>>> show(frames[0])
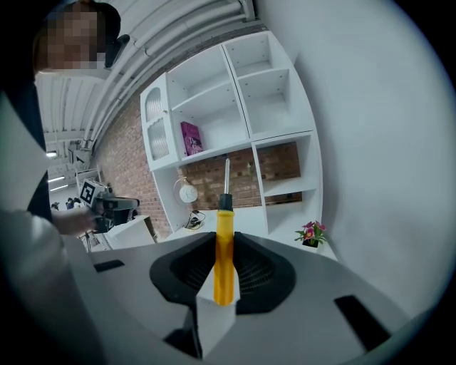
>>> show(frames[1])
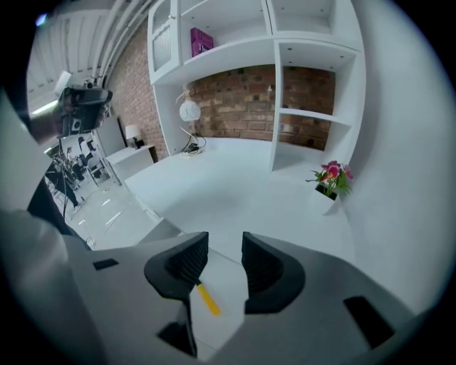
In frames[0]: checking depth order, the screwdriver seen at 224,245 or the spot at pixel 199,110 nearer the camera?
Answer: screwdriver seen at 224,245
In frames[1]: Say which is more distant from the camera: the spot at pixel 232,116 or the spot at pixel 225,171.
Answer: spot at pixel 232,116
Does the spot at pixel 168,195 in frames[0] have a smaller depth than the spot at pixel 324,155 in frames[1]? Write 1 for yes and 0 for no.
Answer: 0
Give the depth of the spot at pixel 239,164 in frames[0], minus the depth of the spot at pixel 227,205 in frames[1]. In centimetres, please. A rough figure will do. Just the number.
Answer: 51
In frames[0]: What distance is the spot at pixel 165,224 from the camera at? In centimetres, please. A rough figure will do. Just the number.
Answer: 128
